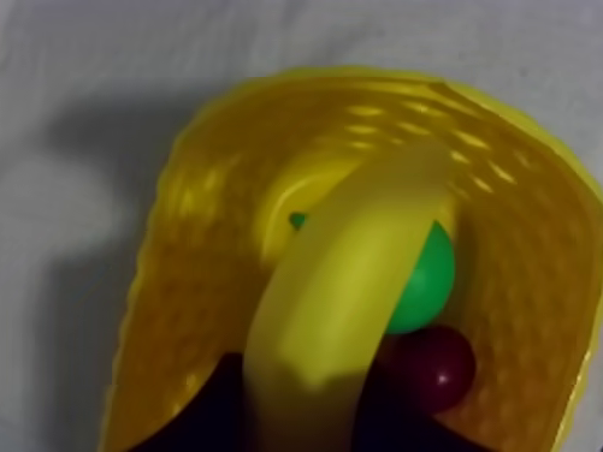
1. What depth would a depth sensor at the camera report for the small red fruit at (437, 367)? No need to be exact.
about 22 centimetres
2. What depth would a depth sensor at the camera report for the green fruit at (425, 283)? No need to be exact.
about 22 centimetres
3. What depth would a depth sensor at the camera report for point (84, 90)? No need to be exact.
about 31 centimetres
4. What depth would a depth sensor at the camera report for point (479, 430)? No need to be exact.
about 21 centimetres
